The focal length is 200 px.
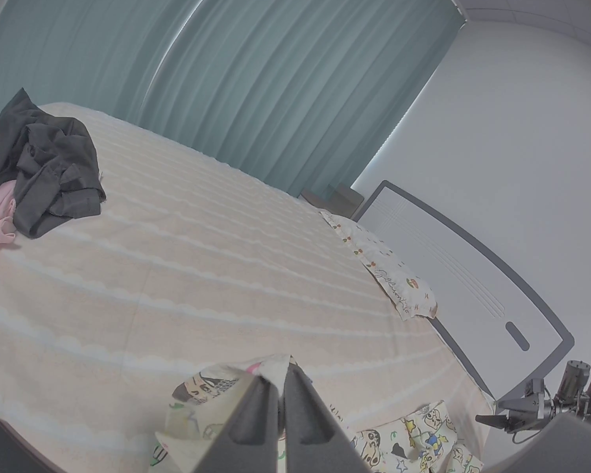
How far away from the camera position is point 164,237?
1.007 ft

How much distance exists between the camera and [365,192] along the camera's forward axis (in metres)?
1.630

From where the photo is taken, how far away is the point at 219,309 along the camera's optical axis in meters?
0.256

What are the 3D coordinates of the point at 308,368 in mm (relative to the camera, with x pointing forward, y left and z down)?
(255, -21, 187)

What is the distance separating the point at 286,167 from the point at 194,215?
1.202m

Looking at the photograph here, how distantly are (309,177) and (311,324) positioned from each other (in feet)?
4.810

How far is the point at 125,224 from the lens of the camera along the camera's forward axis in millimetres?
272

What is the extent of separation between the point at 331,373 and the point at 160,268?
300 millimetres

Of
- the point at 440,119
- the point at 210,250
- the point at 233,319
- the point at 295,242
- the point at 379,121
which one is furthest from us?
the point at 379,121

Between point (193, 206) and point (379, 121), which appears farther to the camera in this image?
point (379, 121)

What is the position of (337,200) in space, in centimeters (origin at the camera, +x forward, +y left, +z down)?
(174.3, -35.6, -31.4)

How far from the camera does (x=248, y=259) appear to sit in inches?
15.99

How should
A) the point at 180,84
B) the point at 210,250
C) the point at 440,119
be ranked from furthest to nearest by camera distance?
the point at 440,119 → the point at 180,84 → the point at 210,250

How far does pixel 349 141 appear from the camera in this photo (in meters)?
1.566

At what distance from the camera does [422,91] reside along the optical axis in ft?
4.645

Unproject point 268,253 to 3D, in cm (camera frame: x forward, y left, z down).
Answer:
(47.7, 6.4, 4.0)

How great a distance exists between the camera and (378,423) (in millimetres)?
225

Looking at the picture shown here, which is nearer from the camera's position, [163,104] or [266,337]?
[266,337]

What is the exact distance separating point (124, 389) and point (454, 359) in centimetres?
105.0

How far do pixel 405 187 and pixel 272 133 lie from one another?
3.237 ft

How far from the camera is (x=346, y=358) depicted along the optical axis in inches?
12.46

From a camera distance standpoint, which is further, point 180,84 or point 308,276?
point 180,84

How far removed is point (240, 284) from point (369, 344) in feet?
1.004
